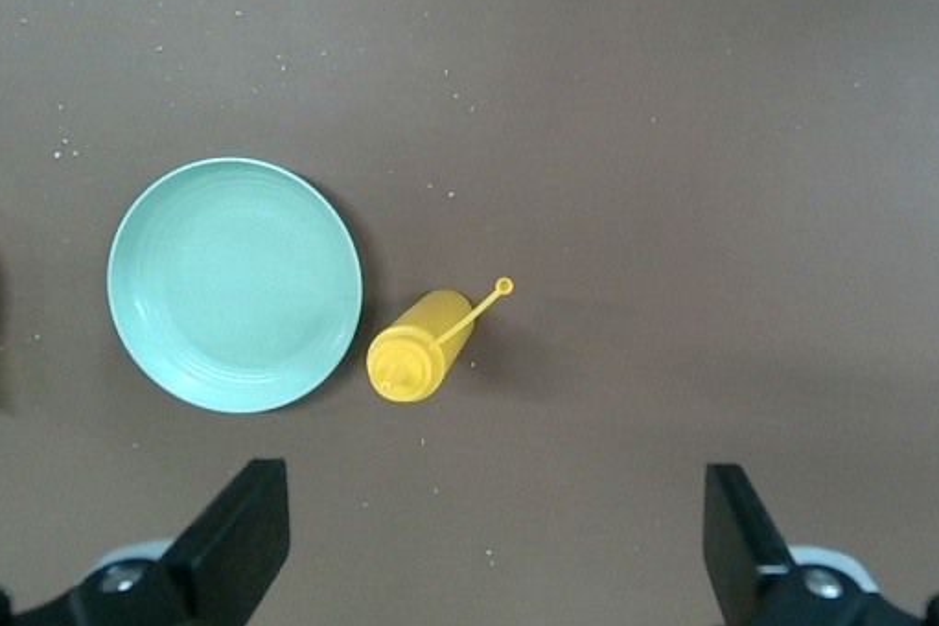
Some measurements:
the yellow squeeze bottle located at <411, 356> distance along gripper axis: 9.9 inches
the yellow squeeze bottle located at <411, 356> lateral offset: Left 2.7 inches
